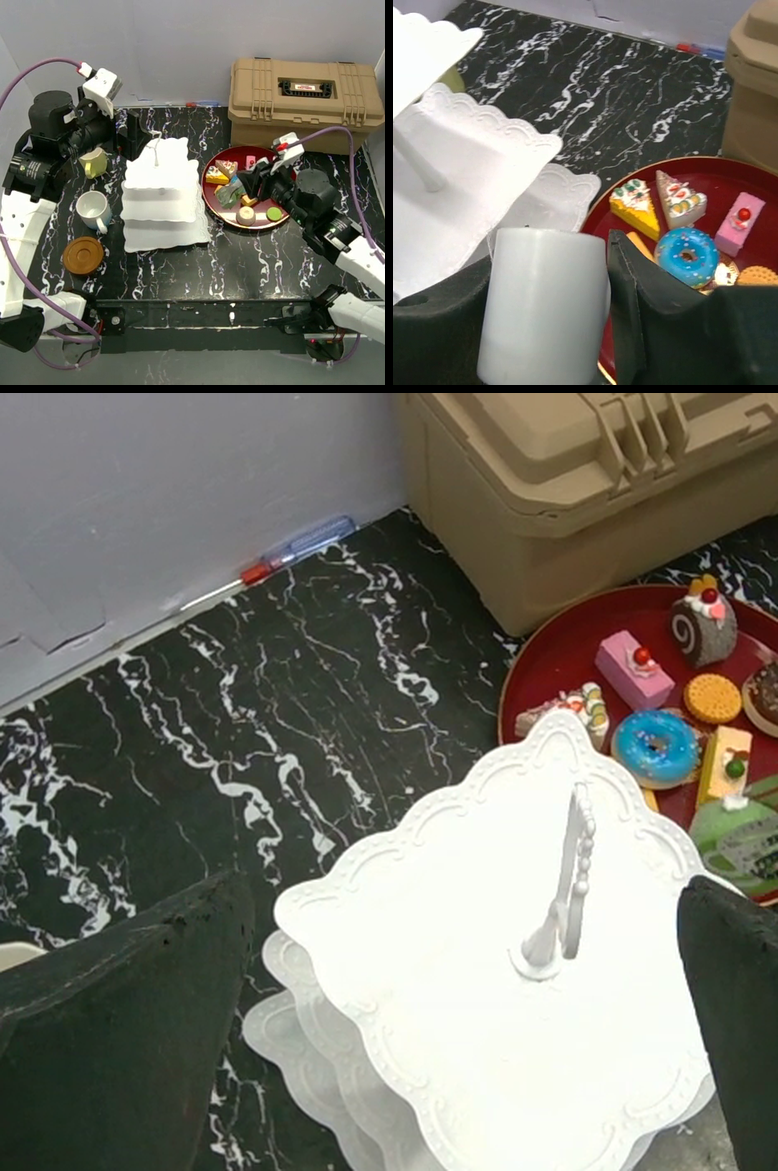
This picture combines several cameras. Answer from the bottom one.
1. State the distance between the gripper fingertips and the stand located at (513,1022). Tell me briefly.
Looks like 12.7cm.
